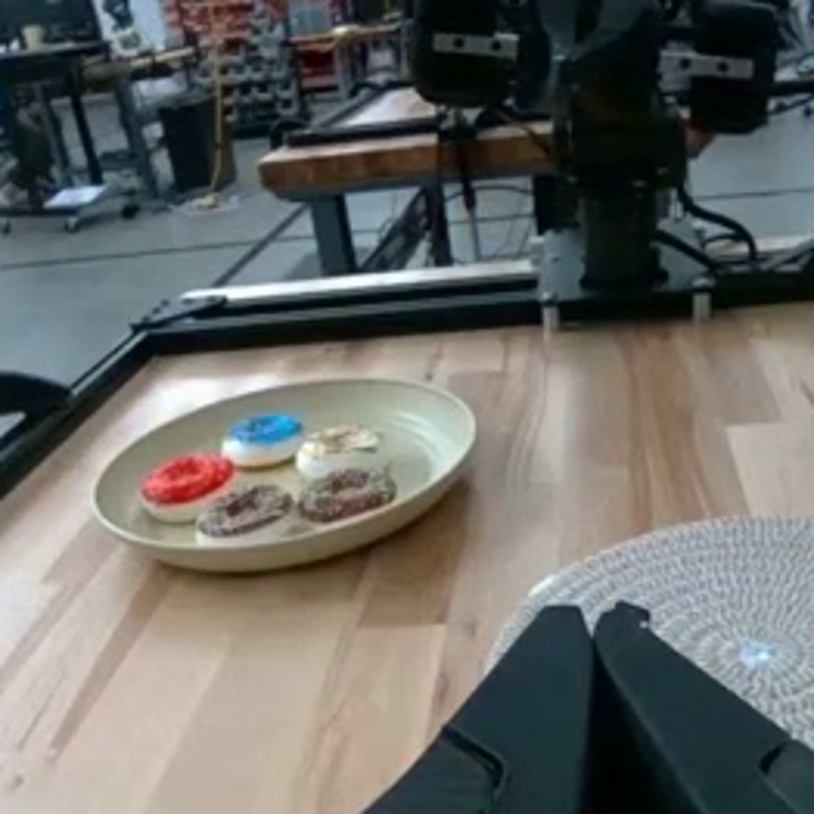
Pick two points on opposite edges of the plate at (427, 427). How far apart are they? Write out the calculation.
Real size ≈ 19.4 cm
Opposite edges: (100, 517), (473, 434)
Apparent size = √((473 - 100)² + (517 - 434)²) = 382 px
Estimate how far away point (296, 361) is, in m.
0.751
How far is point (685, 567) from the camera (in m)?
0.433
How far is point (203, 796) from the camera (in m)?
0.350
